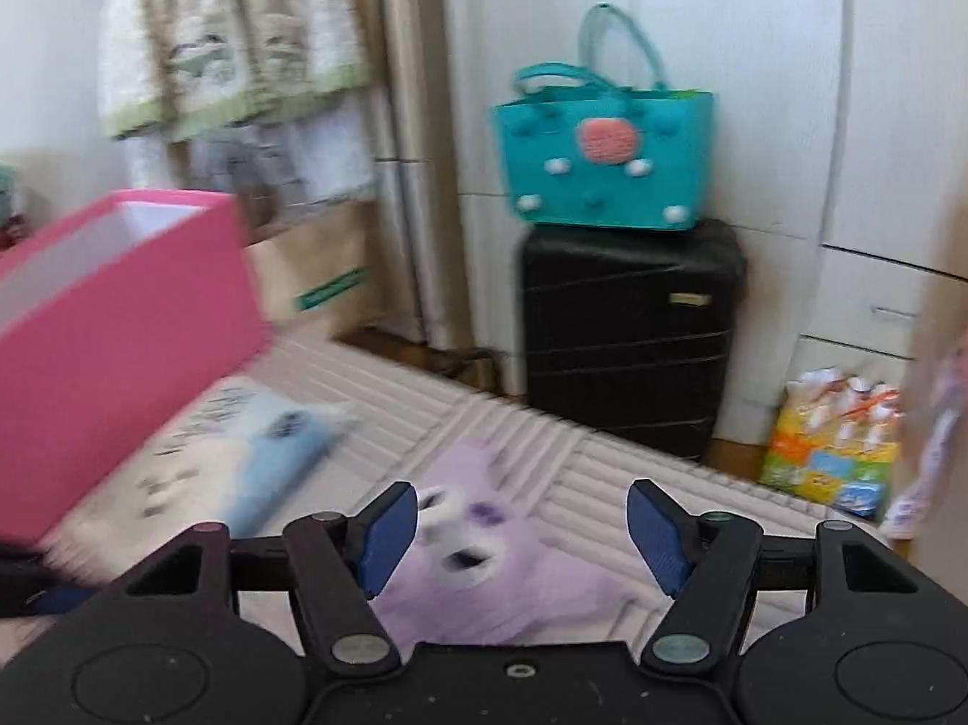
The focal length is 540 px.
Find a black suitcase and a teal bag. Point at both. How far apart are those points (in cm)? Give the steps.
Black suitcase: at (629, 316), depth ≈ 80.2 cm
Teal bag: at (593, 152), depth ≈ 71.1 cm
Gap in the image plane ≈ 23.2 cm
Depth gap = 80.2 - 71.1 = 9.1 cm
Distance = sqrt(gap in the image plane^2 + depth gap^2) = sqrt(23.2^2 + 9.1^2) = 24.9 cm
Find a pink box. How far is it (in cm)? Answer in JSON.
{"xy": [105, 322], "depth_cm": 22.8}
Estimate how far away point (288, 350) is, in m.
0.34
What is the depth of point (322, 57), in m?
0.93
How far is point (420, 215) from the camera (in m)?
1.20
